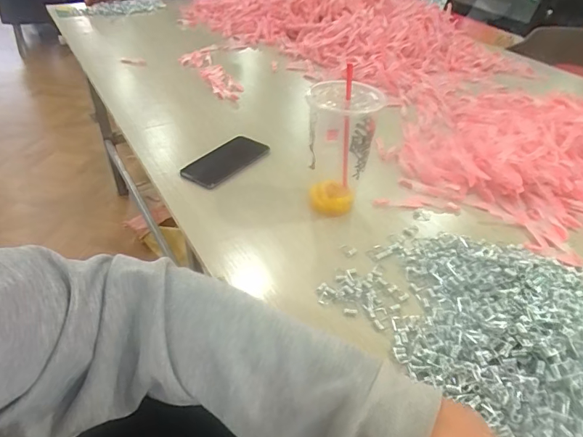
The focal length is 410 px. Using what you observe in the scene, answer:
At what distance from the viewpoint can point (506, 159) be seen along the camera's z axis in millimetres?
715

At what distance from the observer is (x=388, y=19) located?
4.571 ft

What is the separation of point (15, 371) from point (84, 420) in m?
0.09

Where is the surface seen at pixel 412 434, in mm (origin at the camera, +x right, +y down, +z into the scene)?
(84, 151, 288)

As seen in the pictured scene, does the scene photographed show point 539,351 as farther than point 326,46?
No

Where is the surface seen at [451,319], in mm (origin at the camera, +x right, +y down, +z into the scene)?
(183, 116, 473)

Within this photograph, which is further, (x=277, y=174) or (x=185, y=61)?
(x=185, y=61)

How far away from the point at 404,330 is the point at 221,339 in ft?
0.75

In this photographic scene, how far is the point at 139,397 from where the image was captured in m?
0.34

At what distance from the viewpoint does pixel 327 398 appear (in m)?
0.30

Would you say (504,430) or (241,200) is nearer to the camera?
(504,430)

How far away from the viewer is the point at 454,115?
0.98 m

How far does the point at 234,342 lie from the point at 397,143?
633mm

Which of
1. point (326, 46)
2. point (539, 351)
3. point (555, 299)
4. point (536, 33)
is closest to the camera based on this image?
point (539, 351)

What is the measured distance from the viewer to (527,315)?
44.1 centimetres

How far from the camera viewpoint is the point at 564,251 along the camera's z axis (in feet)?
1.96

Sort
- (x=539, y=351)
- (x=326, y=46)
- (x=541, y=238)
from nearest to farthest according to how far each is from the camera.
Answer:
(x=539, y=351) → (x=541, y=238) → (x=326, y=46)

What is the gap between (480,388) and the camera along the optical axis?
40.0cm

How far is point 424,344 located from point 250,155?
0.47m

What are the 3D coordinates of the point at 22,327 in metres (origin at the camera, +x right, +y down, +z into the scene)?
(-0.177, 0.072, 0.272)

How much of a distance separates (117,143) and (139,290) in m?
1.47

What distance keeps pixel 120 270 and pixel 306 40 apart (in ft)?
4.06

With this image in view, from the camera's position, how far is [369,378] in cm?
30.8
